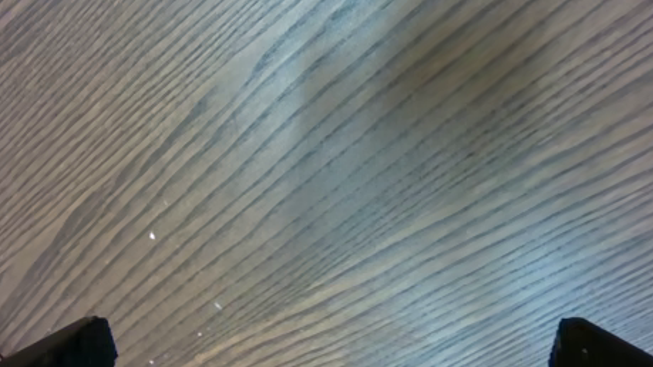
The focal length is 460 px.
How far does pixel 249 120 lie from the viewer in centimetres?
23.9

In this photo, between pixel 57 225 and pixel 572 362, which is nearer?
pixel 572 362

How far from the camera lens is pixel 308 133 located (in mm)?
237

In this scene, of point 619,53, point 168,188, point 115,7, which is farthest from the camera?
point 168,188

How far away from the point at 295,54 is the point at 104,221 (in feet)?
0.500

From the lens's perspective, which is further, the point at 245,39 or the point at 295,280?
the point at 295,280

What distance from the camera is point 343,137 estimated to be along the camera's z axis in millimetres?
236

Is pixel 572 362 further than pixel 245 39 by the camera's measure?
No

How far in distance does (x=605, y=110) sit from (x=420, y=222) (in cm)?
10.3

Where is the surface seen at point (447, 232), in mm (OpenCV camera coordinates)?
(64, 26, 247)

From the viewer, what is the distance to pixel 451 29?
21.1 cm

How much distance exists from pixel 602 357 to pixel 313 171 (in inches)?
7.03

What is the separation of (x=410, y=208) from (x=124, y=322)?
198 millimetres

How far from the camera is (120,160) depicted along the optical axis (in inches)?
10.14

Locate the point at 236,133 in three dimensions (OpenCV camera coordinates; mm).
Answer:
(-47, -27, 242)

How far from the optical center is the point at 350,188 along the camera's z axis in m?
0.245

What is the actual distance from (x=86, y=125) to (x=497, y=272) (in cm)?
23.9

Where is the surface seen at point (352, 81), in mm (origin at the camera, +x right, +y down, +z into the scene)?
(13, -50, 225)

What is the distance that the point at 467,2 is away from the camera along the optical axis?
0.675ft

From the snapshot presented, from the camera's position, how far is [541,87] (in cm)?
21.5

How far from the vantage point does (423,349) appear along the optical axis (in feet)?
0.902

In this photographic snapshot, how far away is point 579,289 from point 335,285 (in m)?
0.133

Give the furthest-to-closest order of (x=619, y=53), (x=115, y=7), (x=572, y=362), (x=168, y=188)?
(x=168, y=188) → (x=115, y=7) → (x=619, y=53) → (x=572, y=362)
